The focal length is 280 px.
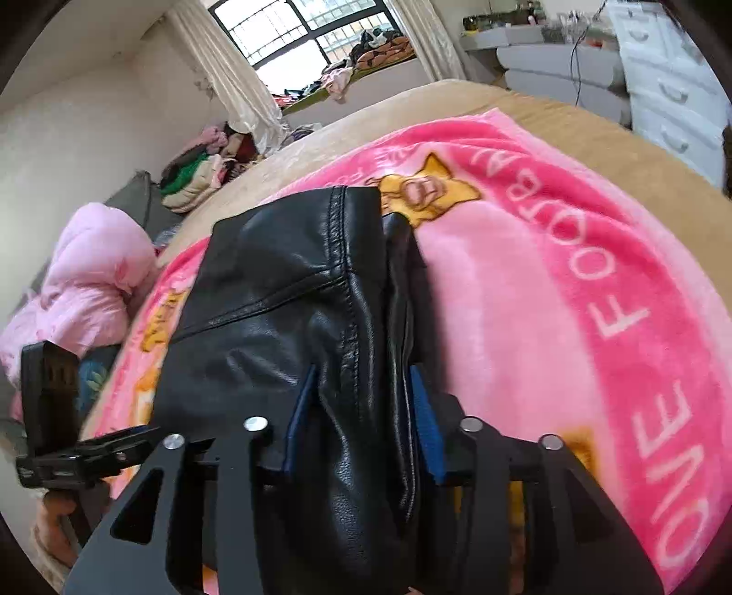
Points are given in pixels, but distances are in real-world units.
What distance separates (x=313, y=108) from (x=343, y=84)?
0.384 m

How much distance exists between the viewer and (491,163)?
26.7 cm

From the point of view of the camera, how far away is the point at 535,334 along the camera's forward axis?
0.152m

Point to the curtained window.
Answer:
[302,31]

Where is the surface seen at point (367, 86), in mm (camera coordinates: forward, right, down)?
(2053, 38, -1990)

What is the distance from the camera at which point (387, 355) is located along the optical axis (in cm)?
13.3

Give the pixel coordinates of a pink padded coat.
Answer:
[91,284]

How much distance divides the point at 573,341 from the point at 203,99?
3.224m

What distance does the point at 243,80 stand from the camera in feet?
5.923

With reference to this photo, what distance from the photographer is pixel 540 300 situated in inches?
6.44

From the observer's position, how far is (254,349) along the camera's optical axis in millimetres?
148

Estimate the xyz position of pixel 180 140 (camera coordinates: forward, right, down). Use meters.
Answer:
(2.173, -1.970, -1.719)

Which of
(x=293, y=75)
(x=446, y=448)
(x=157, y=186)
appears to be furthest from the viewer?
(x=293, y=75)

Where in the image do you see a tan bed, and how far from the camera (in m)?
(458,98), 0.674 m

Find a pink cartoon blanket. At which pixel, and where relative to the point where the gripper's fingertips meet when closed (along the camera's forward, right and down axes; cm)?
[548, 321], offset (2.3, 11.8, -2.4)

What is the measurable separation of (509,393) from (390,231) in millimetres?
134

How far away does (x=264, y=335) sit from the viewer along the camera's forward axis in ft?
0.498

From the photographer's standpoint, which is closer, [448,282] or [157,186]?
[448,282]

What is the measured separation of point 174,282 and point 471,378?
0.762m

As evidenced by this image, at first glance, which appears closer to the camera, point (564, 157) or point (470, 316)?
point (470, 316)

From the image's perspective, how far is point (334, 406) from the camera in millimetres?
113
